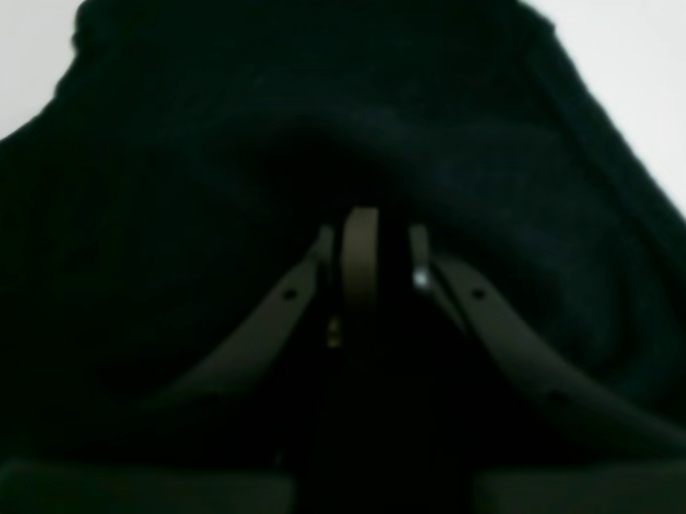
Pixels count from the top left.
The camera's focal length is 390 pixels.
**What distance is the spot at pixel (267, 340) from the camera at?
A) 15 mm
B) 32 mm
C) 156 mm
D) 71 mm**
D

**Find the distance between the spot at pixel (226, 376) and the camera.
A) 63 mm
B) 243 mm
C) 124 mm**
A

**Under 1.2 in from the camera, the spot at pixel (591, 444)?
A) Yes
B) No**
B

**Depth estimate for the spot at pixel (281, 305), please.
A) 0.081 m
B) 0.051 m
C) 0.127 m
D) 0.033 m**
A

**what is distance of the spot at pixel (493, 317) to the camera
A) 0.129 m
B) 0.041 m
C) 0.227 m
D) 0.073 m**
D

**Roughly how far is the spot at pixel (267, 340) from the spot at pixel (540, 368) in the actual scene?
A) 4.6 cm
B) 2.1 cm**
A

